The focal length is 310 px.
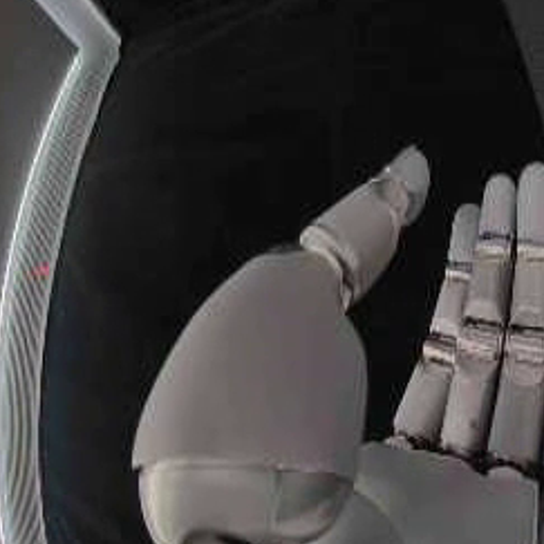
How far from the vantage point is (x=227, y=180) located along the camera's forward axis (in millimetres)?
898

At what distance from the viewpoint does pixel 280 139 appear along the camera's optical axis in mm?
806

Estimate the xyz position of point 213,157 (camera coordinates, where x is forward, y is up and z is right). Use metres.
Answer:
(0.955, 0.280, -0.192)

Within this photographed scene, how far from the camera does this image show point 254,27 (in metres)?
1.039

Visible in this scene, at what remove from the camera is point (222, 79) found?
105.4 cm

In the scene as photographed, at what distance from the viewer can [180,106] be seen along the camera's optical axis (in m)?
1.141

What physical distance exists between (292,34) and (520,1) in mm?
775

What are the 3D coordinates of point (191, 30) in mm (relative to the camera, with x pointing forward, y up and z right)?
(1280, 873, -433)

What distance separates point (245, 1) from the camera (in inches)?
44.14

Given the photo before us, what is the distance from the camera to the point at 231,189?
0.879m

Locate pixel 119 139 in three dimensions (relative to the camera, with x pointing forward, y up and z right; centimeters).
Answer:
(131.0, 45.8, -71.6)

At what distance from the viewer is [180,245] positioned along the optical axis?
92.2cm

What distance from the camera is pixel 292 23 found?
3.069ft

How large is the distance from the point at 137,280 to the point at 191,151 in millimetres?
378

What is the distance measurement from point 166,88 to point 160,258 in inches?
25.64

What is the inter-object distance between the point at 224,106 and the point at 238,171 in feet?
0.832

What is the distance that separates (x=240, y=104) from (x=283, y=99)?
179 mm
